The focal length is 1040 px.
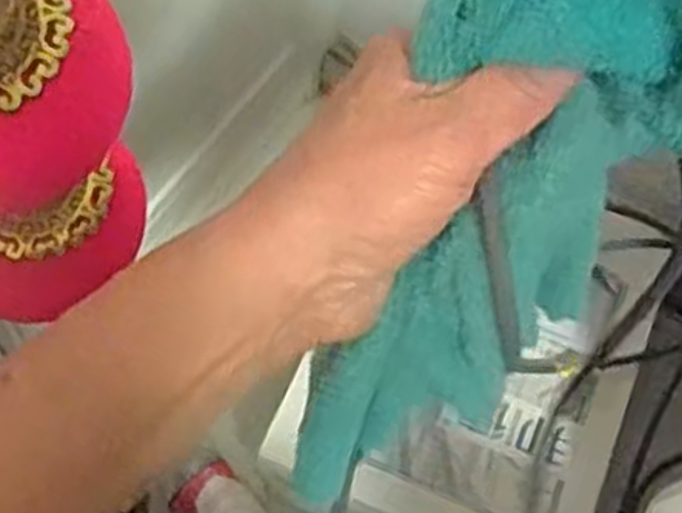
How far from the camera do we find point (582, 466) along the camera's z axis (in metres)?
0.822

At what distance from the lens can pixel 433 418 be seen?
829mm

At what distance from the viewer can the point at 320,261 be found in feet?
0.964

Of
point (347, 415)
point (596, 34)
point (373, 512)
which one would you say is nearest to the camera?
point (596, 34)

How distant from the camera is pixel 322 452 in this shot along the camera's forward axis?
373 millimetres

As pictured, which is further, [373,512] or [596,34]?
[373,512]

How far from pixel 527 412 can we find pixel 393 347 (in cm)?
52.4

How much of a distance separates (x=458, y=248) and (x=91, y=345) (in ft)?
0.359

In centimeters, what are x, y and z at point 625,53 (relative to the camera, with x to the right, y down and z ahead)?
(7.5, -5.4, 28.2)

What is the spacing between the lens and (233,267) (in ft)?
0.955

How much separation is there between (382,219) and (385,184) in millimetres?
10

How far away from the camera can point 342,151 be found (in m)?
0.295

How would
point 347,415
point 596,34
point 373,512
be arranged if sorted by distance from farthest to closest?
point 373,512 > point 347,415 > point 596,34

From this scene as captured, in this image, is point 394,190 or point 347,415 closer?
point 394,190

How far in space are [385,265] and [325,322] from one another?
0.081ft

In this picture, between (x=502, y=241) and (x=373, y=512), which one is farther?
(x=373, y=512)

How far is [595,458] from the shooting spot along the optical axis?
82.3 centimetres

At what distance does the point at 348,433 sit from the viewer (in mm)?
367

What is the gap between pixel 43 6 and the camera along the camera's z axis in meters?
0.353

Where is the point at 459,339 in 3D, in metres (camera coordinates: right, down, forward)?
(0.035, 0.025, 0.317)

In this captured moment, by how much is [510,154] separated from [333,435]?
0.123 metres

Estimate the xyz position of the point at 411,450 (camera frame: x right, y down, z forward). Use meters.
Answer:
(0.054, 0.148, 0.812)
